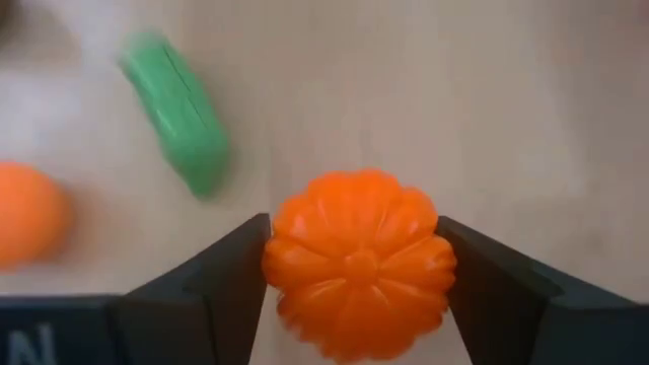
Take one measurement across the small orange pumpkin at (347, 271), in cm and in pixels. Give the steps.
Physical span ≈ 4.6 cm
Opposite edges: (277, 303), (434, 232)
Apparent span = √((434 − 277)² + (303 − 232)²) = 172 px
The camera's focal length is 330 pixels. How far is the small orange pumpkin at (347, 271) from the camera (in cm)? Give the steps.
Depth = focal length × physical span / apparent span = 330 × 4.6 / 172 = 8.8 cm
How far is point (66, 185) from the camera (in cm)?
18.0
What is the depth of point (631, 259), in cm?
13.1
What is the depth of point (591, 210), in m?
0.138
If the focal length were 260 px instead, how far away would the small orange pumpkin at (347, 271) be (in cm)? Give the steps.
Depth = focal length × physical span / apparent span = 260 × 4.6 / 172 = 7.0 cm
